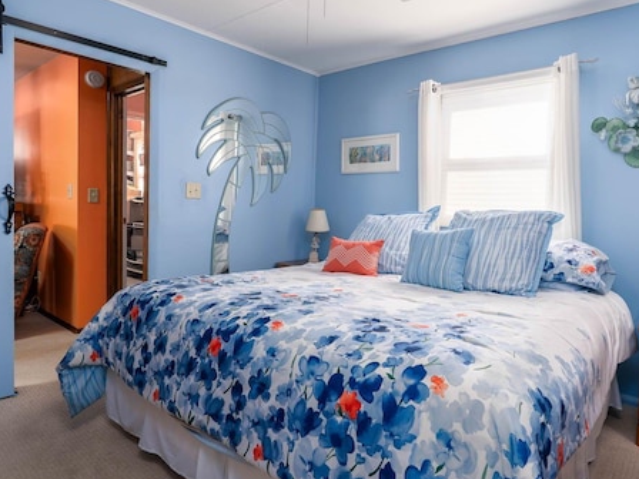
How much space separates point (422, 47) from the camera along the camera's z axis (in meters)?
3.44

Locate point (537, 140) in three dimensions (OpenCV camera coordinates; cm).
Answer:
(151, -69, 284)

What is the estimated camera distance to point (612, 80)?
2.51 m

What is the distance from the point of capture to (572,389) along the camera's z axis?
1235 mm

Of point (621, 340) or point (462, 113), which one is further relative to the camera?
point (462, 113)

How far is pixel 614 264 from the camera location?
8.34 ft

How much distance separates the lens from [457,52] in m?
3.26

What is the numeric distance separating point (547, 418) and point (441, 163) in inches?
101

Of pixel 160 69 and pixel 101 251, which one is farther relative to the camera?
pixel 101 251

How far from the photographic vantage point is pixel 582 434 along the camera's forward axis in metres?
1.33

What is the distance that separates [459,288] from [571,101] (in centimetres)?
147

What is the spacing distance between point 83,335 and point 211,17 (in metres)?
2.31

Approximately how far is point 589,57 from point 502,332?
7.32ft

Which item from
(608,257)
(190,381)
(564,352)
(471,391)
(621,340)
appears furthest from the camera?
(608,257)

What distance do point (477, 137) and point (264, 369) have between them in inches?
98.9

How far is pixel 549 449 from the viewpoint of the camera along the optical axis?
1052 millimetres

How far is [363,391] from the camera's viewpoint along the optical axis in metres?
1.17

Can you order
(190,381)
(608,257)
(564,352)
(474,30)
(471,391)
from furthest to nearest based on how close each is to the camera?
1. (474,30)
2. (608,257)
3. (190,381)
4. (564,352)
5. (471,391)

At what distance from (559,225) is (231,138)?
2.59 meters

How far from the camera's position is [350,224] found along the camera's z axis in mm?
4062

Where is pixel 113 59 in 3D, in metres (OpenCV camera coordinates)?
(-1.35, -1.20, 2.98)

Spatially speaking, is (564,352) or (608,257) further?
(608,257)

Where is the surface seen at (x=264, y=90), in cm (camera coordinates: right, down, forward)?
(-47, -132, 385)
